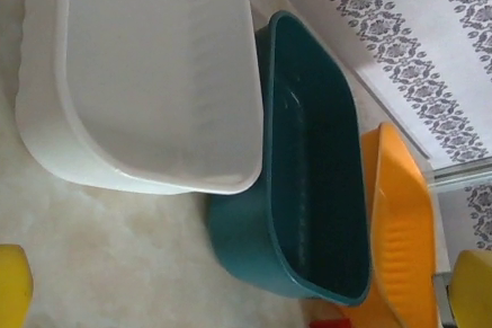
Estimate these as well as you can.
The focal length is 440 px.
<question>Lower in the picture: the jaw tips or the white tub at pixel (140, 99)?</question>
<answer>the jaw tips</answer>
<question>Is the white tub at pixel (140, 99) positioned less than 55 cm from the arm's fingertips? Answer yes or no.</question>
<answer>yes</answer>
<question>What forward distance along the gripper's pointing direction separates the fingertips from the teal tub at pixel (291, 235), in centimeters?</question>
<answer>around 25.3 cm</answer>
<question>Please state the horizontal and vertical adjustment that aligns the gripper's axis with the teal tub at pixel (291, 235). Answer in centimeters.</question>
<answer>4.8 cm right and 21.7 cm down</answer>
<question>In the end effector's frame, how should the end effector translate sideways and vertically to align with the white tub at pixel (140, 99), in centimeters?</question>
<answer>7.2 cm left and 6.2 cm down</answer>
